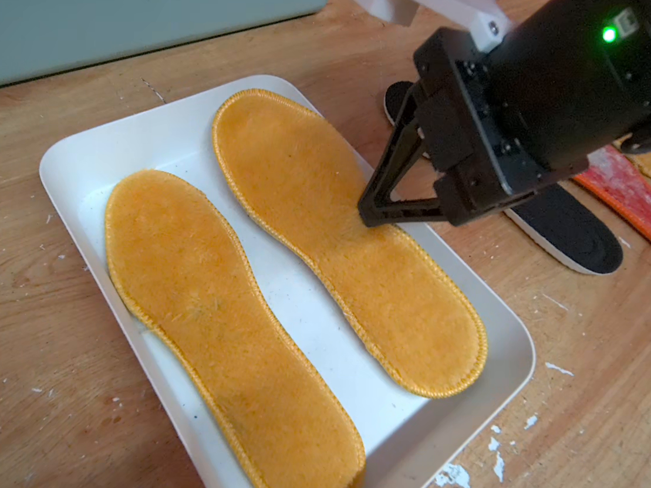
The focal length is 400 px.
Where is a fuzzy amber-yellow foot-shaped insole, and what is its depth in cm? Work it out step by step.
Position in the image: (289, 165)
Endpoints: (229, 99), (474, 380)
Size in the image = sqrt((474 - 229)**2 + (380 - 99)**2) = 373 px
Physical size ~ 24.5 cm
Depth = focal length * physical size / size in the image = 400 * 24.5 / 373 = 26.3 cm
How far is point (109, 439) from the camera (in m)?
0.205
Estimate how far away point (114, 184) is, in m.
0.282
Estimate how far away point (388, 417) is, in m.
0.229
